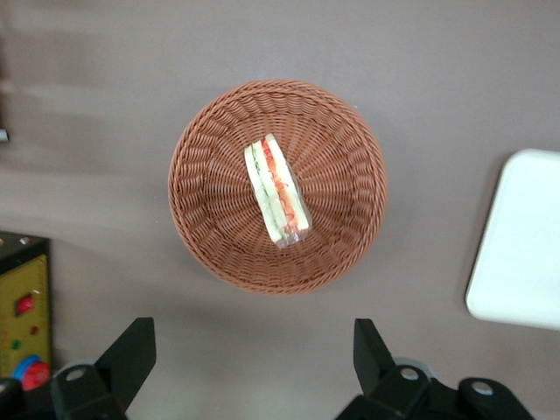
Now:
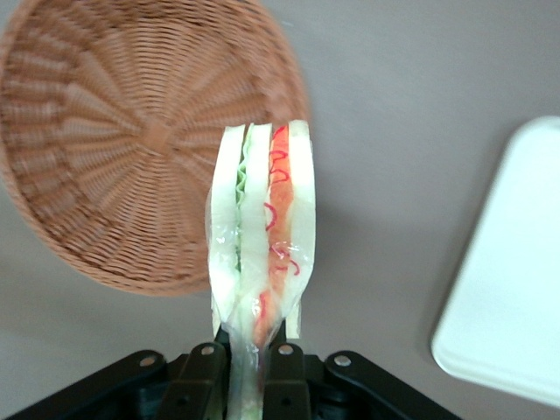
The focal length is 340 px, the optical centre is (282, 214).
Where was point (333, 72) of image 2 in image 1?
[389, 134]
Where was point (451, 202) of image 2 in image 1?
[470, 208]
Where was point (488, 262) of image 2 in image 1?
[497, 242]
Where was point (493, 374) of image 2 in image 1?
[506, 313]
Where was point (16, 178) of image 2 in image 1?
[188, 230]
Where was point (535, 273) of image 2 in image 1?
[526, 245]
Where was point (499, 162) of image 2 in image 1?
[498, 179]
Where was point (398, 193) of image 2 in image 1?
[436, 206]
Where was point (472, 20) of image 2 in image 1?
[474, 95]
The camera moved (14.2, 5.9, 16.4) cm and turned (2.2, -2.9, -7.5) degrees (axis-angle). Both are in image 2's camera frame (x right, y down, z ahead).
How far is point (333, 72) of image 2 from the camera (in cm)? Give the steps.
Same point in image 1: (389, 134)
Lens distortion: small
With the camera's turn undone = (389, 134) rotated by (-2.2, 2.9, 7.5) degrees = (416, 162)
Shift in y = 162 − 72 = 90 px
Pixels from centre = 162 − 214 = -52 px
Depth = (focal length × move down − pixels from centre × move ahead) / shift = (340 × 5.9 − (-52) × 16.4) / 90 = (2006 − (-852.8)) / 90 = 2858.8 / 90 = 31.8 cm
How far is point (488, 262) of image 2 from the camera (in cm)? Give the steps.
Same point in image 1: (497, 242)
Lens distortion: small
With the camera's turn undone = (497, 242) rotated by (-2.2, 2.9, 7.5) degrees = (517, 286)
Shift in x = 517 − 488 = 29 px
Pixels from centre = 517 − 282 = 235 px
Depth = (focal length × move right − pixels from centre × move ahead) / shift = (340 × 14.2 − 235 × 16.4) / 29 = (4828 − 3854) / 29 = 974 / 29 = 33.6 cm
